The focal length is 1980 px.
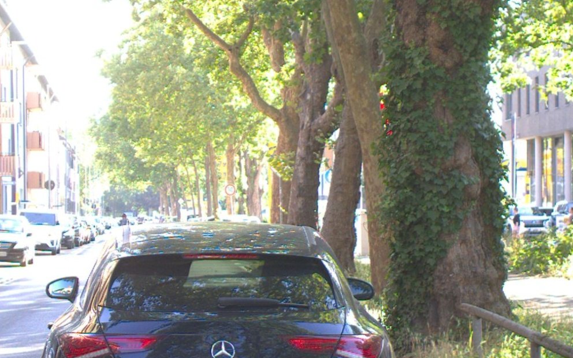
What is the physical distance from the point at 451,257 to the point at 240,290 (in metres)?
10.4

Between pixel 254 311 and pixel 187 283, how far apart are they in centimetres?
45

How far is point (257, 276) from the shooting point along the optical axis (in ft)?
30.4

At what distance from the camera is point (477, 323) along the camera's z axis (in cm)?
1937

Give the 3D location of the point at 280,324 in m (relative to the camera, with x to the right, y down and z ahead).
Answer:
(-0.03, 0.65, 8.87)

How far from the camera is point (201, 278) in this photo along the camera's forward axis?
30.2 feet

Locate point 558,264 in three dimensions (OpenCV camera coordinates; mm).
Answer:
(5512, 1717, 40438)

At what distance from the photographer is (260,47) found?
57982mm

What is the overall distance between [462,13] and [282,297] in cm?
1034

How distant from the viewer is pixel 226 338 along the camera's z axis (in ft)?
29.1

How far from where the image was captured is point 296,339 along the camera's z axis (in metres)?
8.87

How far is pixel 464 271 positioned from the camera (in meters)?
19.5

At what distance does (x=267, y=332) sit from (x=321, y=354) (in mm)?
266

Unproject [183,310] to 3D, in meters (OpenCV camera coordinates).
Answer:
(-0.46, 0.59, 8.93)

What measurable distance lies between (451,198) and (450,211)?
0.12m

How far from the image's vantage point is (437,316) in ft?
64.9

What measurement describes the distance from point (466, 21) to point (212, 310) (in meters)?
10.5

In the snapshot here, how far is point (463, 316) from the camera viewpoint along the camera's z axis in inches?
766
